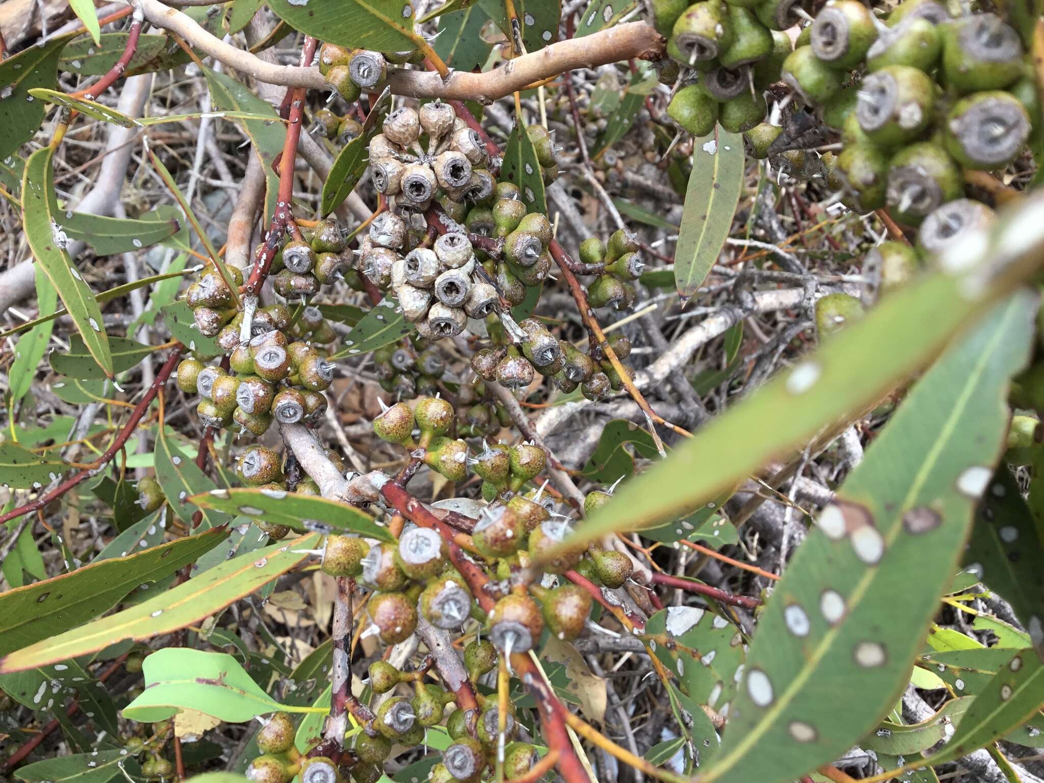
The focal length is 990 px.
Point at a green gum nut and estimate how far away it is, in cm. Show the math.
Location: (987, 129)
Opposite edges: (946, 147), (1027, 114)
Span in pixels = sqrt((1027 - 946)^2 + (147 - 114)^2) = 87 px
True span: about 1.2 cm
Distance = focal length * true span / span in pixels = 990 * 1.2 / 87 = 13.7 cm
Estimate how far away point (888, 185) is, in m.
0.144
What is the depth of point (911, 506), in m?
0.136
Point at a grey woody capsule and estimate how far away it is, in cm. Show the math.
Location: (953, 224)
Opposite edges: (918, 242), (988, 207)
Span in pixels = sqrt((988 - 918)^2 + (242 - 207)^2) = 78 px
True span: about 1.1 cm
Distance = focal length * true span / span in pixels = 990 * 1.1 / 78 = 14.0 cm
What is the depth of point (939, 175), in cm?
13.9
